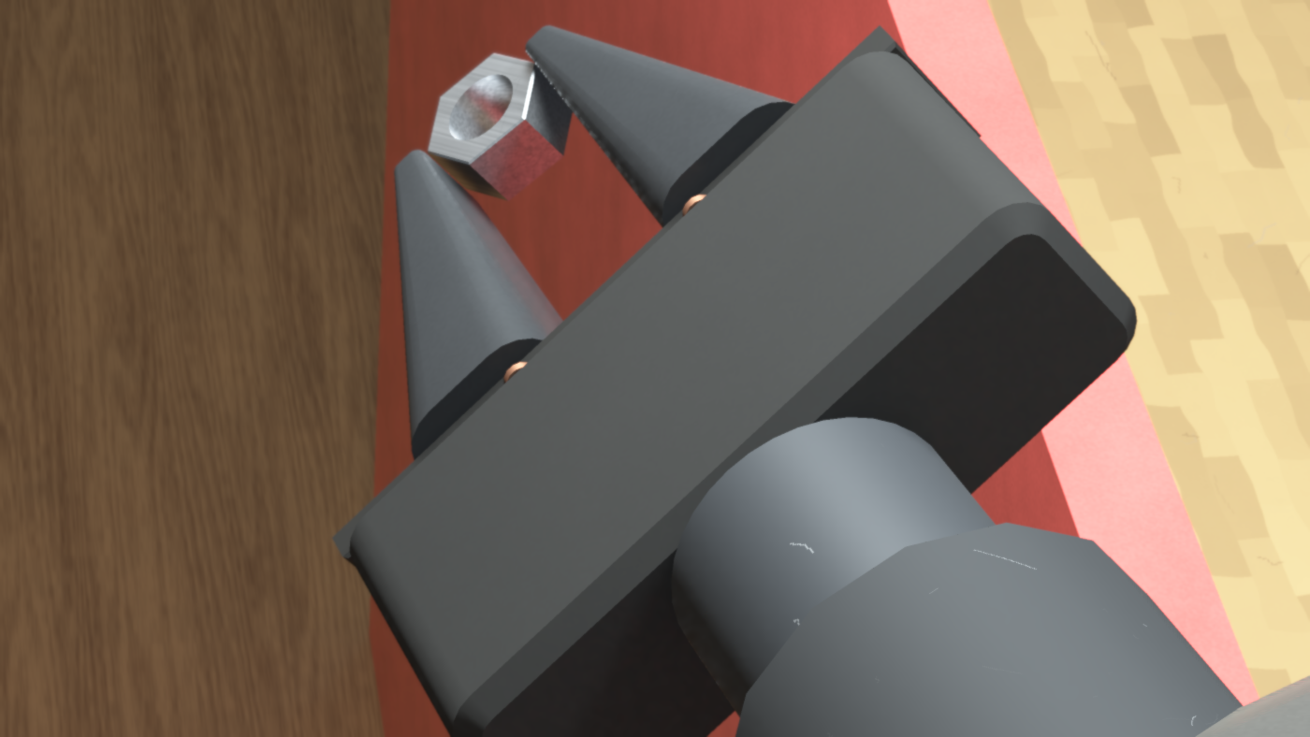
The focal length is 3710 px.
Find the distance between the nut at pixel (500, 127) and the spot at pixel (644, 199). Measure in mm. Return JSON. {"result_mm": 48}
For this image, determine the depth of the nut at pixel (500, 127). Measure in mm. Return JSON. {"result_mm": 566}
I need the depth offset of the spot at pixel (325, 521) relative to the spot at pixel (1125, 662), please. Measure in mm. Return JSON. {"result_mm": 1556}
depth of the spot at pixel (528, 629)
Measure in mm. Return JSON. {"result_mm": 479}
